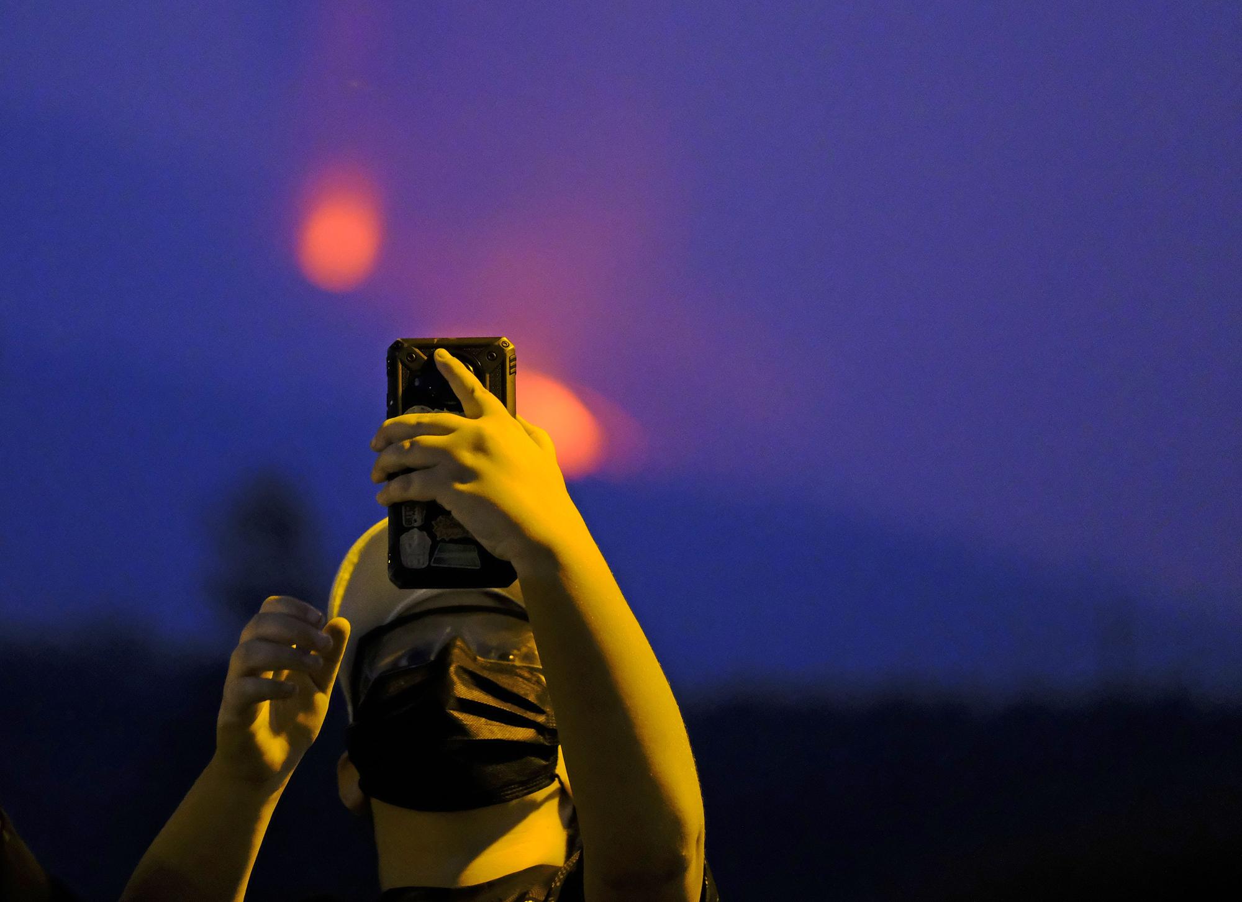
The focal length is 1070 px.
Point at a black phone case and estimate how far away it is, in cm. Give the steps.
Position in the image: (430, 522)
Endpoints: (437, 586), (447, 338)
Size in the image = sqrt((447 - 437)**2 + (586 - 338)**2) = 248 px
Actual size ~ 14.7 cm
Distance from the camera = focal length * actual size / size in the image = 1070 * 14.7 / 248 = 63.4 cm
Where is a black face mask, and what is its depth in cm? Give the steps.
Position in the image: (454, 732)
Endpoints: (345, 744), (554, 722)
Size in the image = sqrt((554 - 345)**2 + (744 - 722)**2) = 210 px
Actual size ~ 14.2 cm
Distance from the camera = focal length * actual size / size in the image = 1070 * 14.2 / 210 = 72.4 cm
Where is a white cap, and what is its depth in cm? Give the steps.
Position in the image: (380, 596)
Endpoints: (328, 619), (514, 581)
Size in the image = sqrt((514 - 328)**2 + (619 - 581)**2) = 190 px
Actual size ~ 14.4 cm
Distance from the camera = focal length * actual size / size in the image = 1070 * 14.4 / 190 = 81.1 cm
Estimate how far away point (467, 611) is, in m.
0.797
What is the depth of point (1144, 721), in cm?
108.4
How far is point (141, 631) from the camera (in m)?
1.008
